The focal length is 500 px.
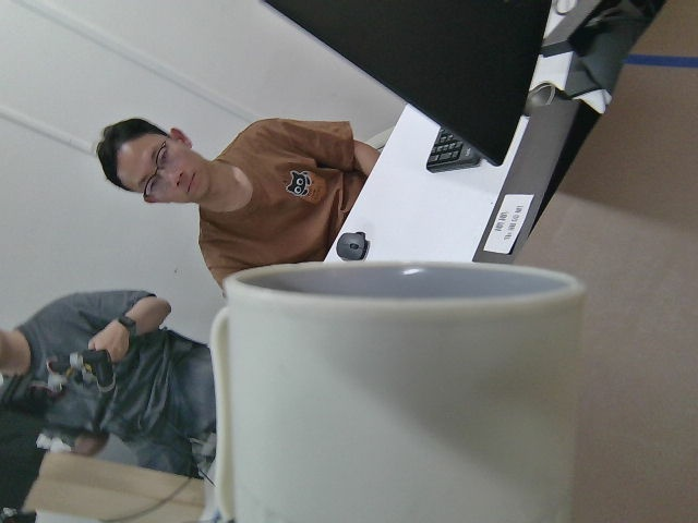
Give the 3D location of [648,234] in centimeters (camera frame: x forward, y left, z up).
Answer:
(43.2, -25.6, 2.2)

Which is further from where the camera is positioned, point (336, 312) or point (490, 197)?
point (490, 197)

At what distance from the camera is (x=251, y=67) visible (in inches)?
86.16

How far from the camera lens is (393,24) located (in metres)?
0.488

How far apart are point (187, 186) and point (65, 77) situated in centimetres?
116.9

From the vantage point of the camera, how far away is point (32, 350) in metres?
1.479

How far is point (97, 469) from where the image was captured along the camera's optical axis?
3.964 ft

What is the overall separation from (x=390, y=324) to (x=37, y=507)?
4.482 ft

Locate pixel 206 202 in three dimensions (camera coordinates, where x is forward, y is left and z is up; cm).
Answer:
(129.8, 37.0, 14.9)

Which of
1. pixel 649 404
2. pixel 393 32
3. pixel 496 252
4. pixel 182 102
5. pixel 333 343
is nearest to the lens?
pixel 333 343

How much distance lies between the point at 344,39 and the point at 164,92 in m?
1.882

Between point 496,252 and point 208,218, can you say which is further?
point 208,218

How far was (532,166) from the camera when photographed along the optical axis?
2.080 ft

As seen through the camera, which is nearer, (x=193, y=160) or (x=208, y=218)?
(x=193, y=160)

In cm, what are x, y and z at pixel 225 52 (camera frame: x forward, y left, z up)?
(213.7, 53.0, 87.9)

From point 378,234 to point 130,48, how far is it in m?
1.561

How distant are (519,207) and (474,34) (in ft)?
0.693

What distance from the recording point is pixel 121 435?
1548 millimetres

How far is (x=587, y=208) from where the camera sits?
49.6 cm

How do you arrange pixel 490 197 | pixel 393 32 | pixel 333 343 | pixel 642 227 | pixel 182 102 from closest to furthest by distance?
pixel 333 343
pixel 642 227
pixel 393 32
pixel 490 197
pixel 182 102

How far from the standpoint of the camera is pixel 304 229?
1377 millimetres

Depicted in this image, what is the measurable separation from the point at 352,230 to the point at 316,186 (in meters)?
0.259

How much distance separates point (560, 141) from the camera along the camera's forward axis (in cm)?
60.7
